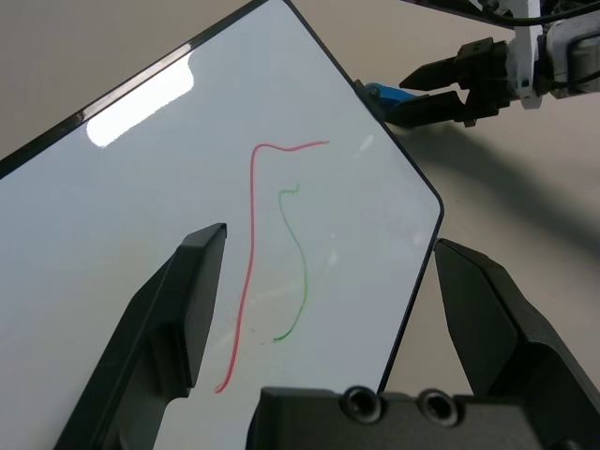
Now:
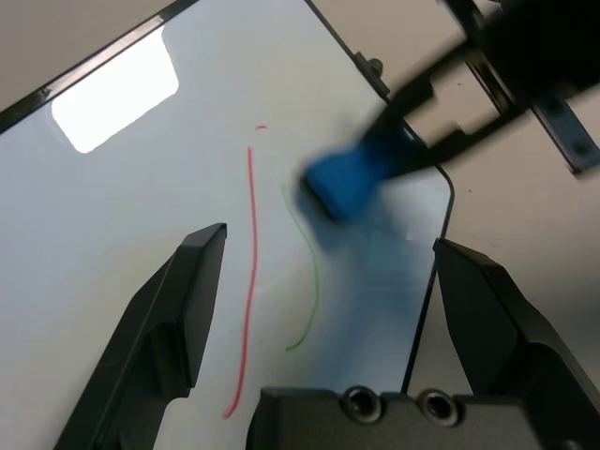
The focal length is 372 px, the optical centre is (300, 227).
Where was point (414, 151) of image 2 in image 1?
moved
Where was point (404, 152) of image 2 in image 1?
moved
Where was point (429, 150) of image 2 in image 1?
moved
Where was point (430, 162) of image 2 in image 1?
moved
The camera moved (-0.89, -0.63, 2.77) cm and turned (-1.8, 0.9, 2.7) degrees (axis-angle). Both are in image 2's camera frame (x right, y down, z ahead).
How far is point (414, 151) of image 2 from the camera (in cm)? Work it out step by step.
Same point in image 1: it moved, so can't triangulate
Depth ≈ 21.2 cm
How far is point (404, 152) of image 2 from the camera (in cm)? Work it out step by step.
Same point in image 1: it moved, so can't triangulate
Depth ≈ 21.6 cm
